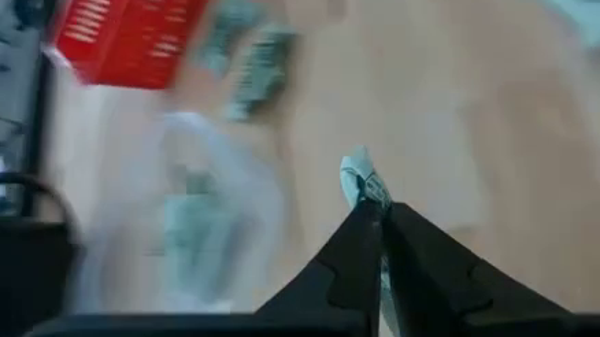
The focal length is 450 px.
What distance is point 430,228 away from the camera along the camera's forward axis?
89 millimetres

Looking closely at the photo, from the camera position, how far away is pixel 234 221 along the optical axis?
25.8cm

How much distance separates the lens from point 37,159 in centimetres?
49.9

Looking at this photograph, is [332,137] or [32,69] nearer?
[332,137]

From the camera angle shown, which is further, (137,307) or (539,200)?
(137,307)

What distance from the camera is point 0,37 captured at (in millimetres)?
3784

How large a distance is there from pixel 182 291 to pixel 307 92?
0.14 meters

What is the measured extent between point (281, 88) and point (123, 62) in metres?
0.13

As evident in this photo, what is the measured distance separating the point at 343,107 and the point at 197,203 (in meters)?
0.10

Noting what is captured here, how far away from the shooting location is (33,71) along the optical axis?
1.771 ft

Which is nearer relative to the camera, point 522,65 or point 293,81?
point 522,65

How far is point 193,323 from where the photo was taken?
3.7 cm

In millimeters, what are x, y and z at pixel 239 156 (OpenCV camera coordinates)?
(-37, -7, 278)

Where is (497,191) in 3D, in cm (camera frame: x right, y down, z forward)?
(7.6, 0.9, 16.5)

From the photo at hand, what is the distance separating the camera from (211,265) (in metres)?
0.26

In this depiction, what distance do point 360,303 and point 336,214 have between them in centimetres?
15.7

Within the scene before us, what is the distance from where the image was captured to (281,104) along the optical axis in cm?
26.0

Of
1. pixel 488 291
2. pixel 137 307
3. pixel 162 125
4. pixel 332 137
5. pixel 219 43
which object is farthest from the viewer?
pixel 162 125

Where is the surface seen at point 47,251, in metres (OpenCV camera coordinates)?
(-0.185, 0.061, 0.349)

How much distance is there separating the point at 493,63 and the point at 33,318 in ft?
1.13

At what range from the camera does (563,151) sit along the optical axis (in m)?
0.15

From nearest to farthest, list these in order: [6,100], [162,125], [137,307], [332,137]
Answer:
[332,137], [137,307], [162,125], [6,100]

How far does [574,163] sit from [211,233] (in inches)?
7.40
